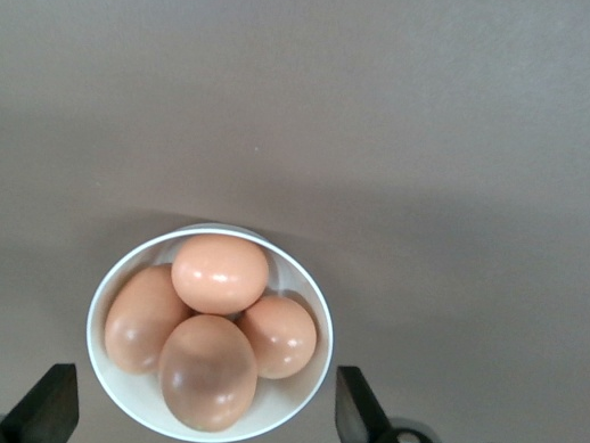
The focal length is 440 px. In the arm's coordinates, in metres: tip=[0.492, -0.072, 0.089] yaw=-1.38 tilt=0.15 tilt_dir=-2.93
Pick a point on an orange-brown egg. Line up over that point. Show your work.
Orange-brown egg: at (278, 327)
Going straight down, the gripper lands at: (213, 336)
Offset right in the image ~ 0.030 m
Offset up in the image ~ -0.008 m (measured in the arm's xy plane; from this camera angle, the point appears above the landing spot)
Image right, in the arm's axes = (cos(yaw), sin(yaw)) = (cos(-1.38), sin(-1.38)) = (0.190, -0.982)
Image up, in the arm's axes = (-sin(yaw), cos(yaw)) = (0.982, 0.190)
Move = offset right * image right + offset up * image up = 0.030 * (0.190, -0.982) + (-0.008) * (0.982, 0.190) = (-0.002, -0.031) m
New position = tip + move = (0.492, -0.072) + (-0.002, -0.031) = (0.490, -0.103) m
Length of the move = sqrt((-0.002)**2 + (-0.031)**2) = 0.031 m
Lined up before moving (within 0.02 m)? 0.031 >= 0.02, so no
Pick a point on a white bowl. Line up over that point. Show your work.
White bowl: at (280, 400)
Going straight down, the gripper lands at: (213, 336)
Offset right in the image ~ 0.033 m
Offset up in the image ~ -0.053 m
Image right, in the arm's axes = (cos(yaw), sin(yaw)) = (cos(-1.38), sin(-1.38)) = (0.190, -0.982)
Image up, in the arm's axes = (-sin(yaw), cos(yaw)) = (0.982, 0.190)
Move = offset right * image right + offset up * image up = 0.033 * (0.190, -0.982) + (-0.053) * (0.982, 0.190) = (-0.046, -0.042) m
New position = tip + move = (0.492, -0.072) + (-0.046, -0.042) = (0.446, -0.114) m
Length of the move = sqrt((-0.046)**2 + (-0.042)**2) = 0.062 m
Lined up before moving (within 0.02 m)? 0.062 >= 0.02, so no
